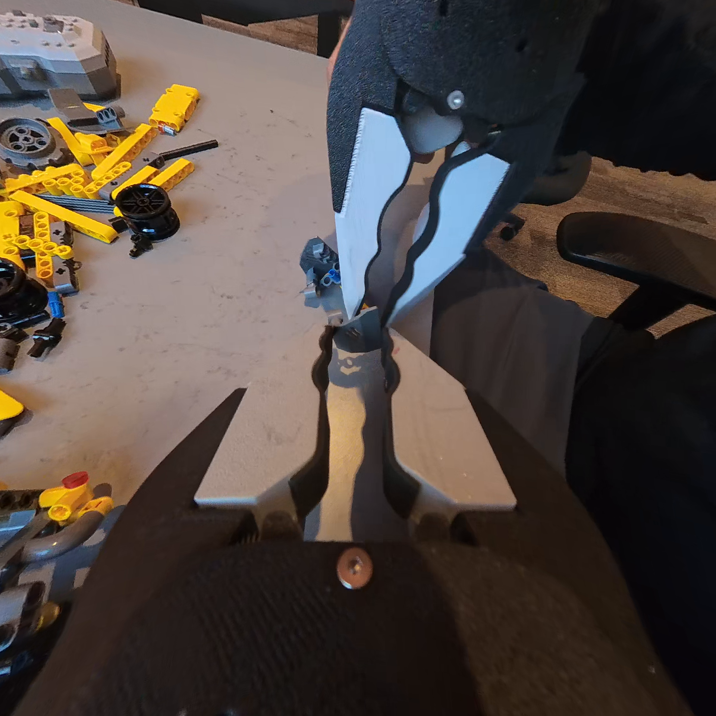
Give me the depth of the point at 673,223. approximately 58.2 inches
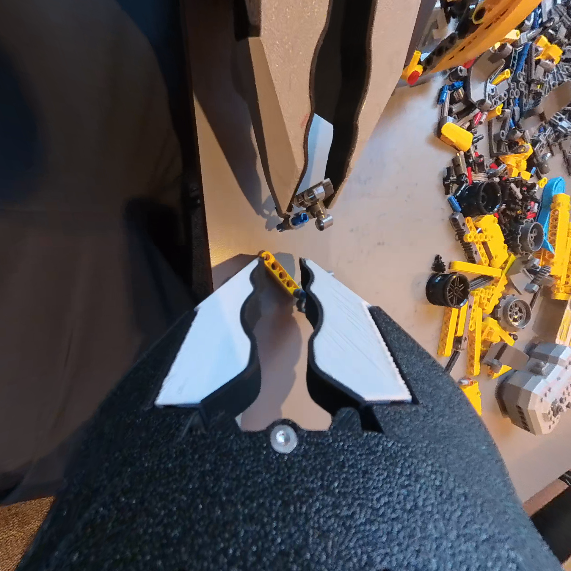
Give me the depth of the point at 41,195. approximately 7.0 inches
